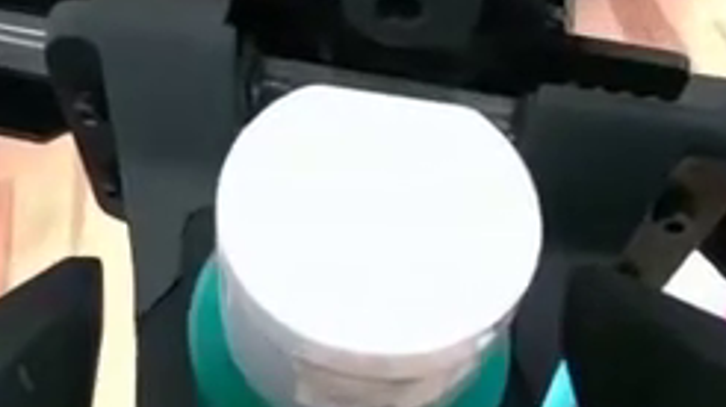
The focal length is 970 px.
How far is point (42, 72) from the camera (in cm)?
16.6
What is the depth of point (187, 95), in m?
0.13
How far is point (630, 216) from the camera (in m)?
0.13
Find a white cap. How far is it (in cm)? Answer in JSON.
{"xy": [379, 202], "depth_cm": 7.8}
